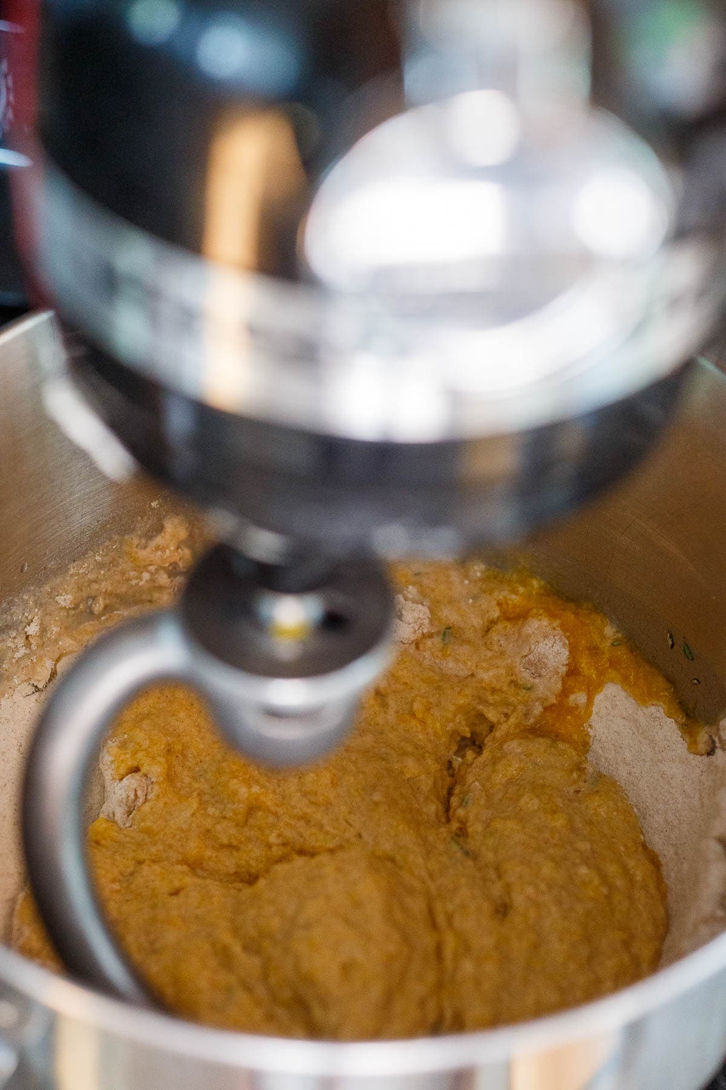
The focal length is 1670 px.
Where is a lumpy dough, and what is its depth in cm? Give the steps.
Position in the image: (391, 836)
Endpoints: (26, 951), (674, 705)
Apparent size = √((674 - 26)² + (951 - 705)²) = 693 px
Real size ≈ 19.2 cm
Distance from the camera = focal length × real size / apparent size = 1670 × 19.2 / 693 = 46.3 cm
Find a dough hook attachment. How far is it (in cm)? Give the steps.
Position in the image: (245, 682)
Endpoints: (29, 878), (376, 561)
Apparent size = √((376 - 29)² + (878 - 561)²) = 470 px
Real size ≈ 9.4 cm
Distance from the camera = focal length × real size / apparent size = 1670 × 9.4 / 470 = 33.4 cm
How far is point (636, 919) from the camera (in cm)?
44.2
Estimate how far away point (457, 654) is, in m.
0.522
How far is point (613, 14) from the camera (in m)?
0.275
